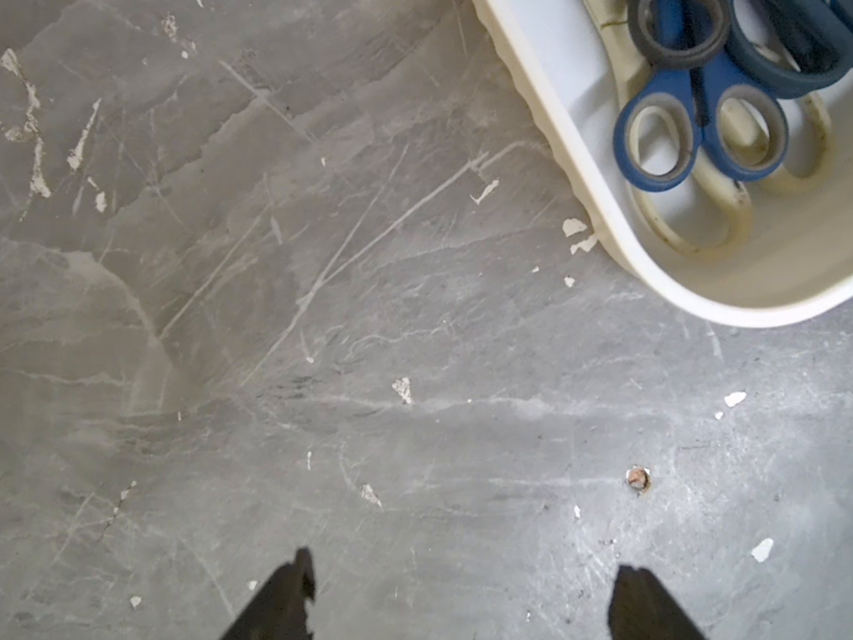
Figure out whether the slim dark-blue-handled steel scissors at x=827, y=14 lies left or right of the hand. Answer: Right.
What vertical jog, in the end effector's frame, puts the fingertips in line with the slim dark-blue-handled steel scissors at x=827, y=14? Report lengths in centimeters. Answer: 7.7 centimetres up.
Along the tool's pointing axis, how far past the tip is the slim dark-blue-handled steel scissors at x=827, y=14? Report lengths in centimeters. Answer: About 16.1 centimetres.
